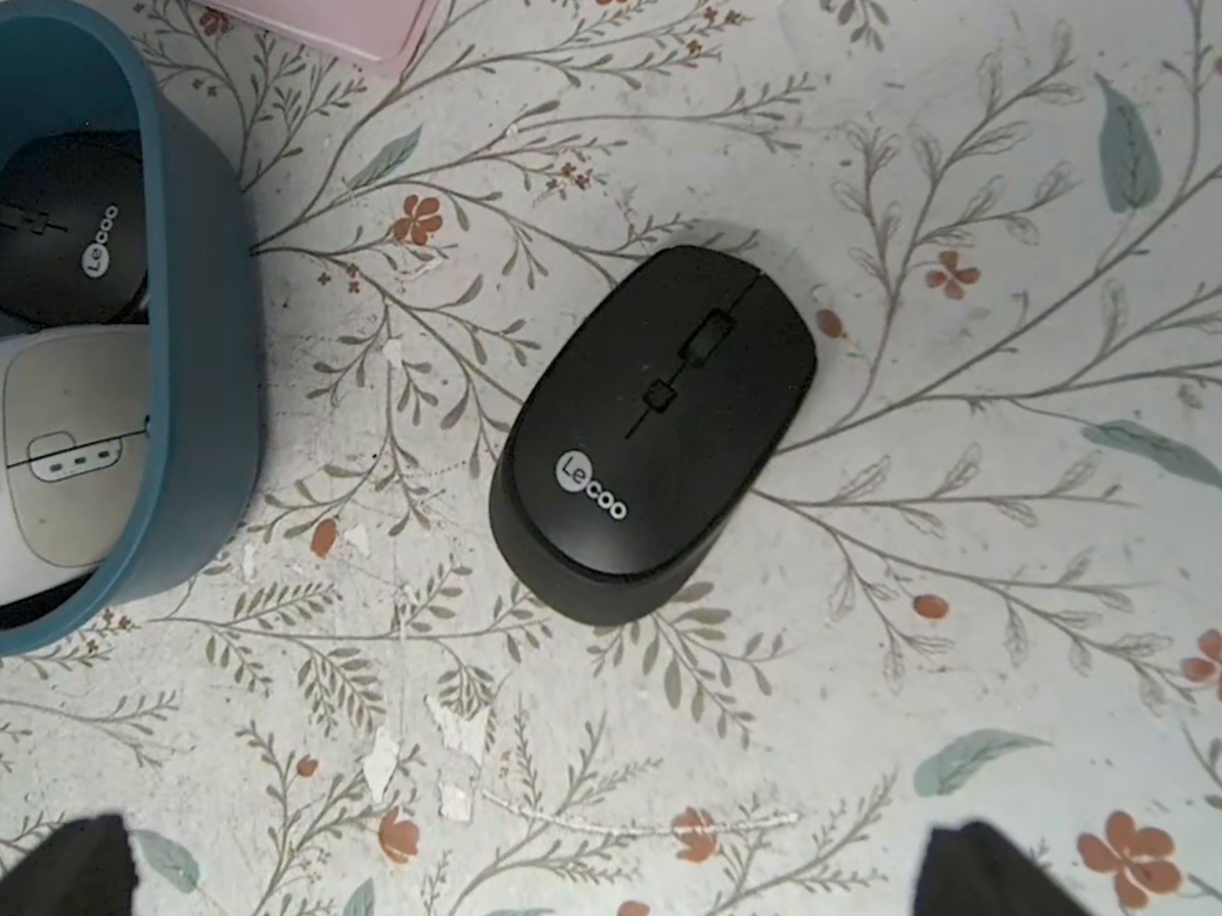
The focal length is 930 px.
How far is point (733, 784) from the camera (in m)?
0.237
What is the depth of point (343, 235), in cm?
29.4
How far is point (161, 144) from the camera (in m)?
0.238
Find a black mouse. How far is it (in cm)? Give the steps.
Position in the image: (661, 408)
Edge pixels: (538, 595), (752, 267)
Size in the image = sqrt((752 - 538)^2 + (595 - 267)^2) = 392 px
Physical size ≈ 9.7 cm
Distance from the camera = focal length * physical size / size in the image = 930 * 9.7 / 392 = 23.0 cm
